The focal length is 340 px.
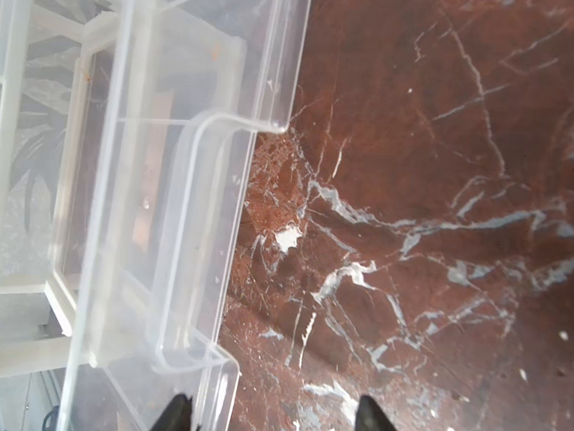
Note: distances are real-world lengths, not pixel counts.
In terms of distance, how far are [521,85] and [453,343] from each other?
0.322ft

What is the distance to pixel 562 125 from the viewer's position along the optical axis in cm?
12.6

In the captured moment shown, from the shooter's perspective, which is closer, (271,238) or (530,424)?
(530,424)

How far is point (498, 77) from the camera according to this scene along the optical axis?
141 millimetres

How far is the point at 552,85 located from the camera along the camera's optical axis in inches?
5.07

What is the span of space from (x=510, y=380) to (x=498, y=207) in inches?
2.35

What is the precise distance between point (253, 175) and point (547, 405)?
7.25 inches

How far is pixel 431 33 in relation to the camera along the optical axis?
16.1 centimetres

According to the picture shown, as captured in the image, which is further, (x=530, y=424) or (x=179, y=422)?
(x=530, y=424)

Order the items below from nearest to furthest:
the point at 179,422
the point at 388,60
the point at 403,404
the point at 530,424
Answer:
the point at 179,422, the point at 530,424, the point at 403,404, the point at 388,60

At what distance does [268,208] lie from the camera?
22.6cm

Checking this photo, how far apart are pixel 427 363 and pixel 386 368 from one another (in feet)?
0.07

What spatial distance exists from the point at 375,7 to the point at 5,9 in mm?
190

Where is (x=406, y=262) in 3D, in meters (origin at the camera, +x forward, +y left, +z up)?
(0.160, -0.054, -0.020)

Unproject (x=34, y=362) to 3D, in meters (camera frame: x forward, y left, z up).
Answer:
(0.206, 0.159, -0.086)

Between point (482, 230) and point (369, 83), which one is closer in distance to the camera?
point (482, 230)

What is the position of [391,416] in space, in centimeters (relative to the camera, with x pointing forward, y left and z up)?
(15.8, -4.7, -8.5)

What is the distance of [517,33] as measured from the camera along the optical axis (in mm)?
138

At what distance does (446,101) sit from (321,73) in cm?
7.9

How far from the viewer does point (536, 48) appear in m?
0.13

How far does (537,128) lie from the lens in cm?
13.1

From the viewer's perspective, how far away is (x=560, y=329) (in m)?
0.12

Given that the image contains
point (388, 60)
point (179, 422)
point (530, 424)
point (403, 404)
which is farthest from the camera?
point (388, 60)
